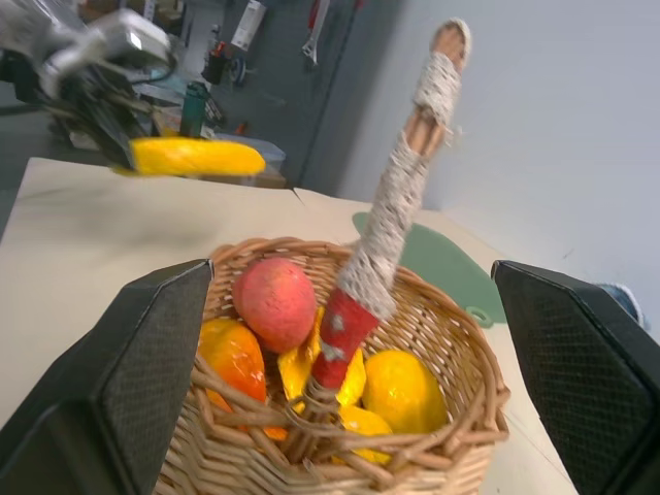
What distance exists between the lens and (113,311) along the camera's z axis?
0.221 ft

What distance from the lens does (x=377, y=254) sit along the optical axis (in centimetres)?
13.6

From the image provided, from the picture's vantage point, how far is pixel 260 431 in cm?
15.7

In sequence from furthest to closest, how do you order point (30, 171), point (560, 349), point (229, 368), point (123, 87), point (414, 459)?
point (30, 171), point (123, 87), point (229, 368), point (414, 459), point (560, 349)

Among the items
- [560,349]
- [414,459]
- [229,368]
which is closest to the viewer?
[560,349]

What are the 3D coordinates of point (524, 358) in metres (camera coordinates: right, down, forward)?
(0.042, 0.024, 0.086)

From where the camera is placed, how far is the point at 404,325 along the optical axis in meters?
0.32

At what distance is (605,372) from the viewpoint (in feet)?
0.20

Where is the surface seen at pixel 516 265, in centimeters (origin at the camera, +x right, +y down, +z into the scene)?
(4.3, 0.5, 9.3)

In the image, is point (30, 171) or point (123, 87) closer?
point (123, 87)

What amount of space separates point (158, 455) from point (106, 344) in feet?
0.07

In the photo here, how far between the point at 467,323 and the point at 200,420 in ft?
0.58

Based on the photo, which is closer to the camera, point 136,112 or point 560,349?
point 560,349

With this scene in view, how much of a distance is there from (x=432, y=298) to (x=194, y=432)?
0.18 m

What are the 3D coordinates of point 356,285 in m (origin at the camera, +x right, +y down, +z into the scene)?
(0.010, 0.013, 0.134)

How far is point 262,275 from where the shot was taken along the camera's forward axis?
27.5 cm

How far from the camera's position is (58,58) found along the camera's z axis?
0.29 m

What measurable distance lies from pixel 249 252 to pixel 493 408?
0.18 meters

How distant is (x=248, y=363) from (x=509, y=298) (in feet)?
0.60

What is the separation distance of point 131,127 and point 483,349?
0.31 m

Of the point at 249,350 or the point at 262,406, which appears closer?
the point at 262,406

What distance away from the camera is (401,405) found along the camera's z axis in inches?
10.17

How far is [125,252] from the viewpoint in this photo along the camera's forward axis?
0.41 m
